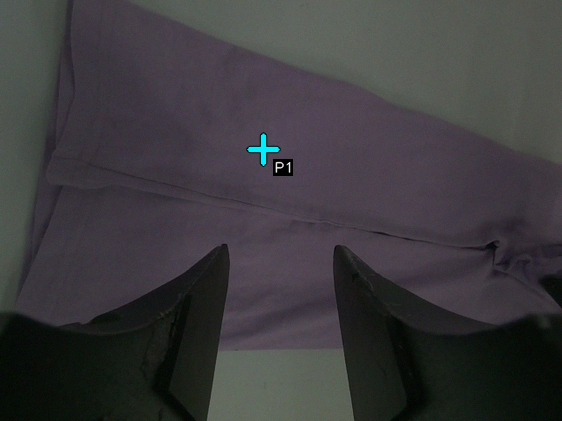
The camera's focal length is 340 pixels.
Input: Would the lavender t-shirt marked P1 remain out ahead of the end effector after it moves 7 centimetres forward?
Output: Yes.
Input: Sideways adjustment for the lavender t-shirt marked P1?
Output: Left by 1.0 centimetres.
